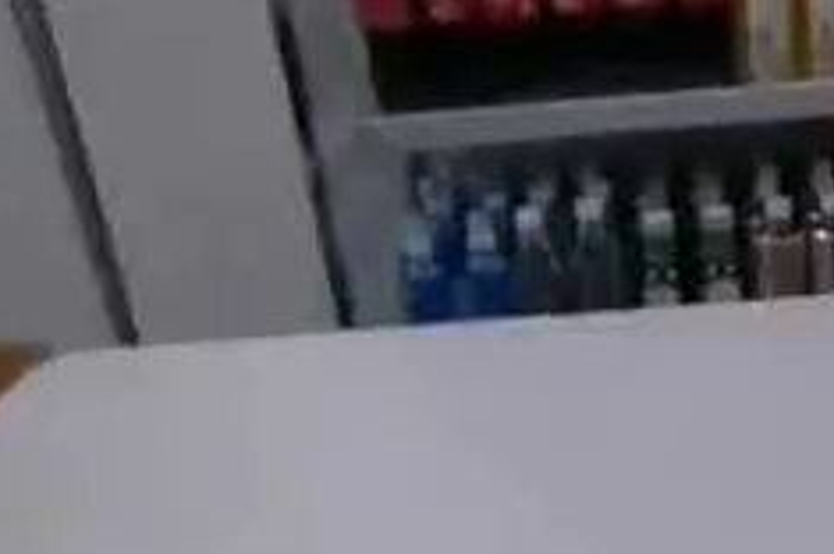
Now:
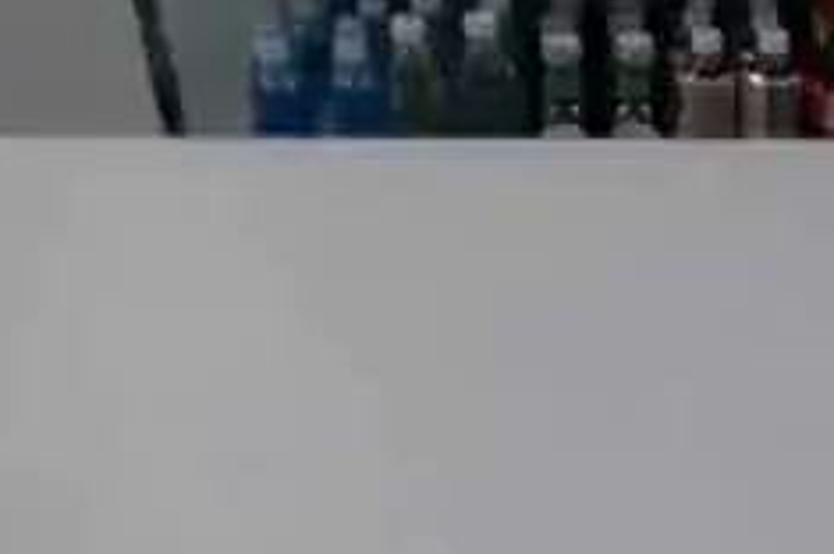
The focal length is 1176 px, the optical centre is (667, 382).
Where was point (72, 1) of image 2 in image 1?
[227, 216]
